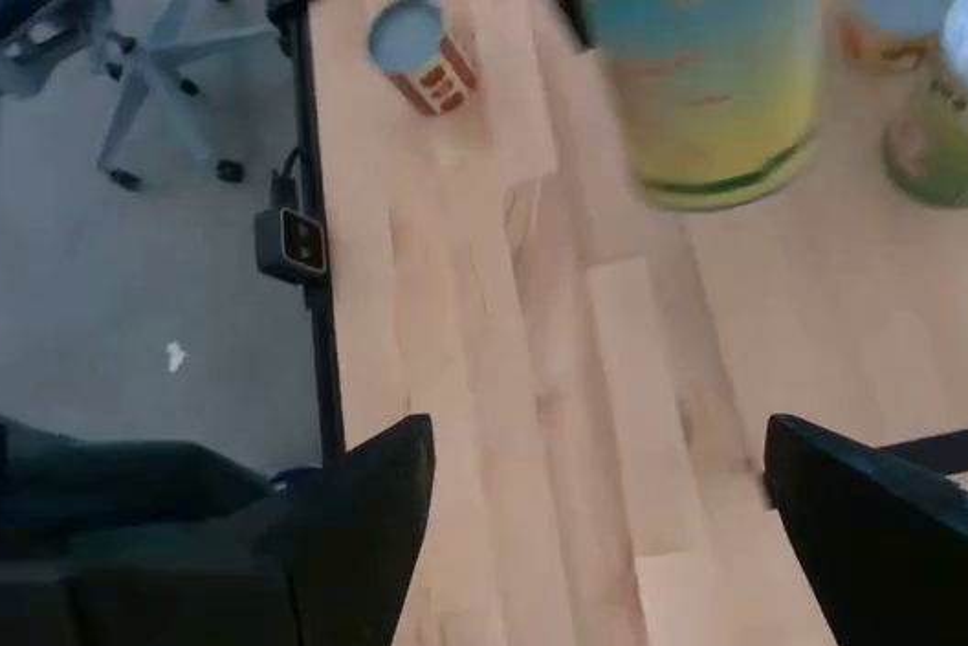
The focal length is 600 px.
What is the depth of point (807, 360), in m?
0.32
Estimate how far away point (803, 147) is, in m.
0.20
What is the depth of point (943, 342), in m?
0.30
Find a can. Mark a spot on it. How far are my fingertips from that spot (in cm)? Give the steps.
Where the fingertips would meet: pixel (609, 436), depth ~ 10.9 cm
Can: pixel (420, 57), depth ~ 41.6 cm
Ahead = object depth - fingertip depth = 41.6 - 10.9 = 30.7 cm
Right of the fingertips ~ -10.2 cm
Down from the fingertips ~ -21.2 cm
Distance = sqrt(ahead**2 + right**2 + down**2) = sqrt(30.7**2 + (-10.2)**2 + (-21.2)**2) = 38.7 cm
